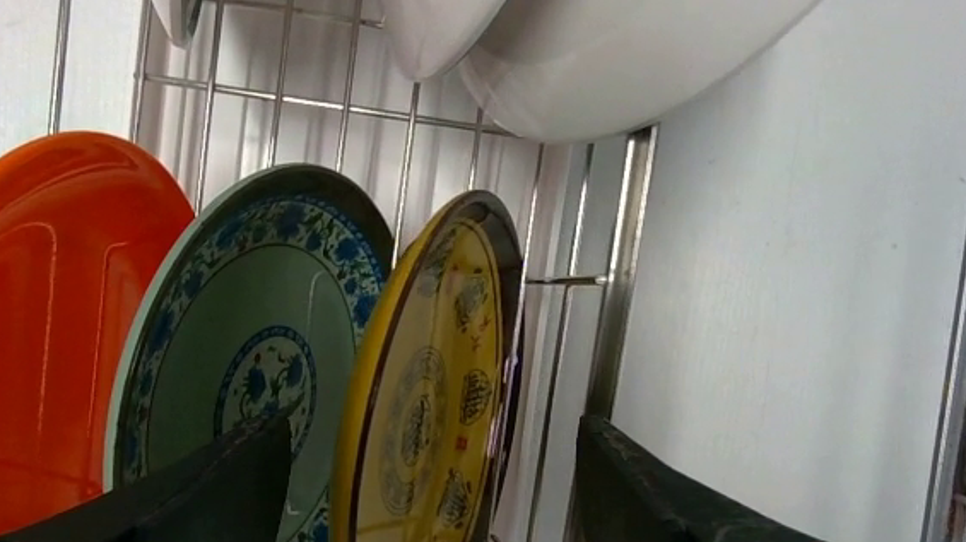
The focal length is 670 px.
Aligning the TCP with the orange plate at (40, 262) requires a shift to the left.
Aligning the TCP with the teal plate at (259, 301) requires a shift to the left.
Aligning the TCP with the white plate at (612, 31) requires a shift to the right.
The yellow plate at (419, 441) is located 8 cm from the end effector's fingertips.
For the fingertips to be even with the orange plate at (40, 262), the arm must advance 5 cm.
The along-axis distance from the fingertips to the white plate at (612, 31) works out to 8 cm.
